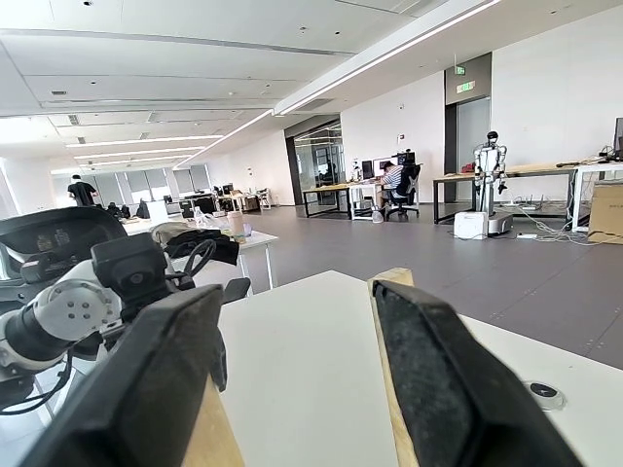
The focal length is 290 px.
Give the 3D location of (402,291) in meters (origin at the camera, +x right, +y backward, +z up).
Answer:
(0.027, -0.083, -0.009)

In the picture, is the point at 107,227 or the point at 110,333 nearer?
the point at 110,333

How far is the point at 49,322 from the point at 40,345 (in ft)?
0.118

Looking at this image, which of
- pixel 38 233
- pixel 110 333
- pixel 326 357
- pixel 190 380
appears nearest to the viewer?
pixel 190 380

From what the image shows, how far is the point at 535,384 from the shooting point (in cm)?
35.8

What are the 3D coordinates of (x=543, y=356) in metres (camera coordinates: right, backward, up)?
(0.322, -0.398, -0.130)

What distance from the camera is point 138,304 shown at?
0.250 metres

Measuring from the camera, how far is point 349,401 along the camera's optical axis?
390 millimetres

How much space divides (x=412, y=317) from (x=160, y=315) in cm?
6.0

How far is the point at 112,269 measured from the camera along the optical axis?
0.237 meters

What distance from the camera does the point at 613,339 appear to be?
1.336m

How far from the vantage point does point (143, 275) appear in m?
0.250

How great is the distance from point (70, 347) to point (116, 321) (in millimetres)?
78

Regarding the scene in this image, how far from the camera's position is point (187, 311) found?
0.244ft

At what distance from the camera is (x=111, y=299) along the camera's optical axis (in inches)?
11.12

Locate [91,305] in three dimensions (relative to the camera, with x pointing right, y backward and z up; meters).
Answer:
(-0.201, -0.278, -0.042)

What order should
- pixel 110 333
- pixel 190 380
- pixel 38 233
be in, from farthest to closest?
1. pixel 38 233
2. pixel 110 333
3. pixel 190 380

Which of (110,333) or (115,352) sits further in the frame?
(110,333)

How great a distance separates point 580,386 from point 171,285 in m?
0.468

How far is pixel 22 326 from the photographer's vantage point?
11.10 inches

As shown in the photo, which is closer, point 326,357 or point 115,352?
point 115,352

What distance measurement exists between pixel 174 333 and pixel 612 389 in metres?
0.475

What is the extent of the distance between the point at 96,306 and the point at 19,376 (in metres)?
0.133
